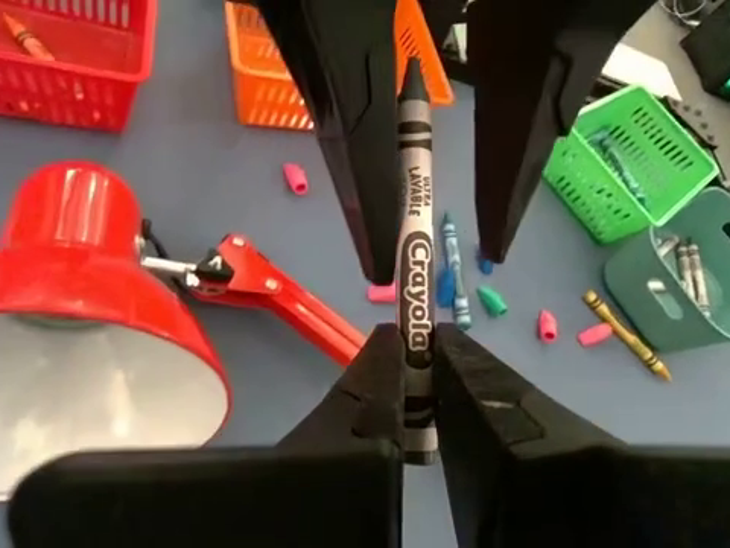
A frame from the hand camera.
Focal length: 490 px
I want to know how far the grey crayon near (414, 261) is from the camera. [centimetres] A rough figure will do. It's 11 cm away.
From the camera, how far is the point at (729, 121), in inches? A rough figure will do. Depth: 106 in.
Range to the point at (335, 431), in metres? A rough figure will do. Close to 0.06 m.
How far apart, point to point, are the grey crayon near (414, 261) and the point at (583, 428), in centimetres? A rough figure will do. I'd say 5 cm.
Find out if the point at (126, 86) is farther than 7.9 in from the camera Yes
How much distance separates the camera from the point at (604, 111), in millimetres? Estimated at 456 mm.
